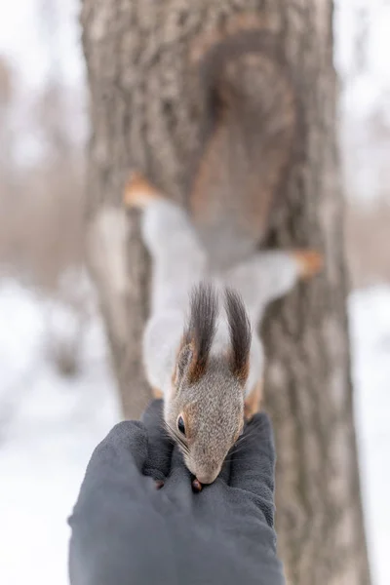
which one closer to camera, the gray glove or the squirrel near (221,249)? The gray glove.
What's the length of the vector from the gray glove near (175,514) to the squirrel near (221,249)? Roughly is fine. 30 centimetres.
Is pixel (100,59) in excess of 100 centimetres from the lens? No.
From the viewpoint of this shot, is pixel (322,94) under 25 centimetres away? No.
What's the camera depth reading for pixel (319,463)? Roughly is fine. 63 centimetres.
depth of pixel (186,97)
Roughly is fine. 59 centimetres.
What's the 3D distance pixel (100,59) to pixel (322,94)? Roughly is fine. 15 centimetres.
